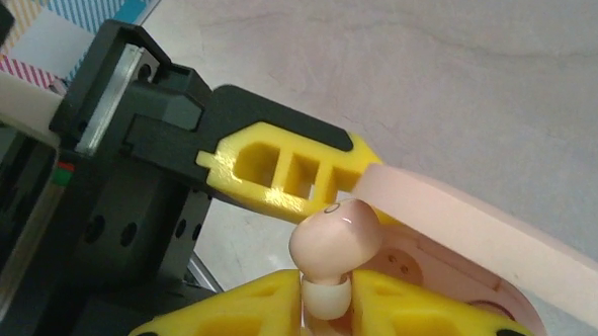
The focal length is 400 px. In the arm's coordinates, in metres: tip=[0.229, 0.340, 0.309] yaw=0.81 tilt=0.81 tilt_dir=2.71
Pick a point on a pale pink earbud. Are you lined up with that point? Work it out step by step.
Pale pink earbud: at (334, 246)
Going straight down, the gripper lands at: (325, 291)
Offset right in the image ≈ 0.006 m
Offset up in the image ≈ 0.010 m
Image right, in the arm's axes = (cos(yaw), sin(yaw)) = (cos(0.81), sin(0.81)) = (0.689, 0.724)
Image up, in the arm's axes = (-sin(yaw), cos(yaw)) = (-0.724, 0.689)
Move = offset right * image right + offset up * image up = 0.006 * (0.689, 0.724) + 0.010 * (-0.724, 0.689) = (-0.003, 0.011) m
New position = tip + move = (0.229, 0.340) + (-0.003, 0.011) = (0.226, 0.351) m
Distance to move = sqrt((-0.003)^2 + 0.011^2) = 0.011 m
Lined up (within 0.02 m)? 0.011 < 0.02, so yes
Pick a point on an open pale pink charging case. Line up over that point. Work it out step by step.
Open pale pink charging case: at (476, 246)
Going straight down, the gripper lands at: (325, 291)
Offset right in the image ≈ 0.033 m
Offset up in the image ≈ 0.008 m
Image right, in the arm's axes = (cos(yaw), sin(yaw)) = (cos(0.81), sin(0.81)) = (0.689, 0.724)
Image up, in the arm's axes = (-sin(yaw), cos(yaw)) = (-0.724, 0.689)
Move = offset right * image right + offset up * image up = 0.033 * (0.689, 0.724) + 0.008 * (-0.724, 0.689) = (0.017, 0.029) m
New position = tip + move = (0.229, 0.340) + (0.017, 0.029) = (0.246, 0.369) m
Distance to move = sqrt(0.017^2 + 0.029^2) = 0.034 m
Already lined up (within 0.02 m)? 0.034 >= 0.02, so no
